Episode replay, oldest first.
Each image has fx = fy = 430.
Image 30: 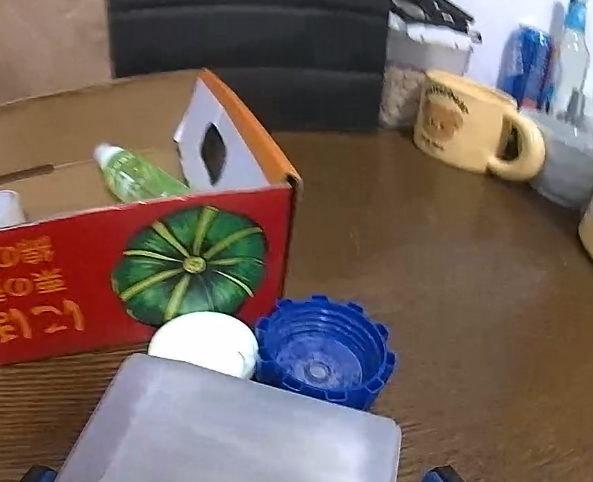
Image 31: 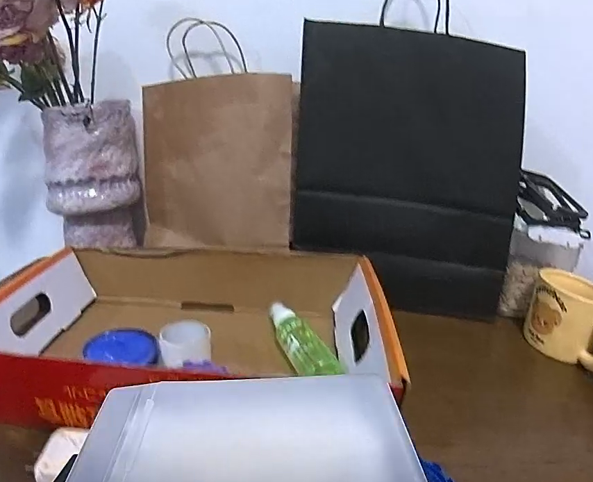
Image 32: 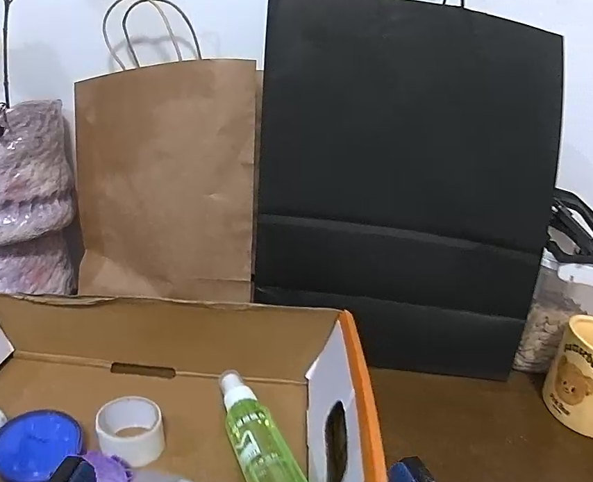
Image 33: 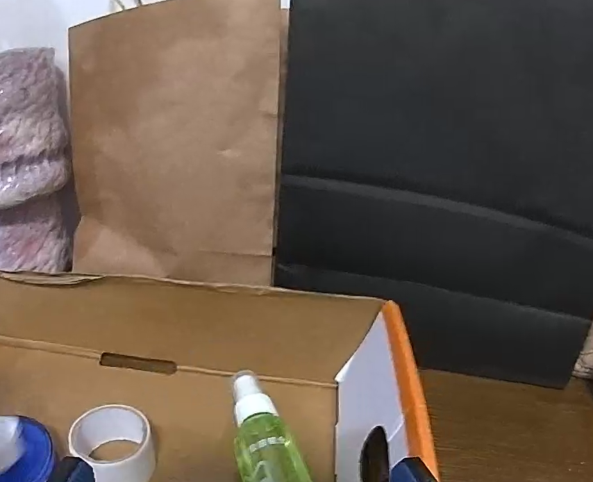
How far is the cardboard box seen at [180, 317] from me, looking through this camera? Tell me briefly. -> Around 25.6 centimetres.
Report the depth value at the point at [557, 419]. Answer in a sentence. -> I'd say 25.3 centimetres.
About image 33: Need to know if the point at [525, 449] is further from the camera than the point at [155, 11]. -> No.
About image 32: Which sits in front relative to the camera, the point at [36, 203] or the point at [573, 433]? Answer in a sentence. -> The point at [573, 433] is in front.
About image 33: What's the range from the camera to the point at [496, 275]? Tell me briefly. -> Looks like 27.4 centimetres.
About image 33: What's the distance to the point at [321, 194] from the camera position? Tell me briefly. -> Roughly 27.9 centimetres.
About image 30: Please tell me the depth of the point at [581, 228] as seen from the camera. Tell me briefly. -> Depth: 30.8 centimetres.
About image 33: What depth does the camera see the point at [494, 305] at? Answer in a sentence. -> Its depth is about 27.9 centimetres.
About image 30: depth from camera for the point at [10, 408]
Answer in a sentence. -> I'd say 13.2 centimetres.
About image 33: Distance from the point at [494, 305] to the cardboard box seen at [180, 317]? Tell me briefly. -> Approximately 21.5 centimetres.
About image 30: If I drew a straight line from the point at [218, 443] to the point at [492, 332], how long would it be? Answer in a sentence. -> The distance is about 16.0 centimetres.
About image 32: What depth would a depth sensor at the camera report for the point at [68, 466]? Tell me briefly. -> Somewhere near 8.5 centimetres.
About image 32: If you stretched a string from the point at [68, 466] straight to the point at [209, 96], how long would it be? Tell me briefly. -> Estimated: 34.9 centimetres.
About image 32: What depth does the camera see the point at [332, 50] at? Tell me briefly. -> About 31.5 centimetres from the camera.
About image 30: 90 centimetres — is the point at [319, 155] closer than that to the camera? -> Yes.
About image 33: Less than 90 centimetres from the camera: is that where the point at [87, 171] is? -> Yes.
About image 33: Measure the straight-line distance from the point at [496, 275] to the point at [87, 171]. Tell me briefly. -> Somewhere around 35.0 centimetres.
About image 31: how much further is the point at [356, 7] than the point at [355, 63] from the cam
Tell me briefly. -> by 6.8 centimetres
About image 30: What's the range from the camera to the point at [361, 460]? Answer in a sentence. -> That's 9.6 centimetres.
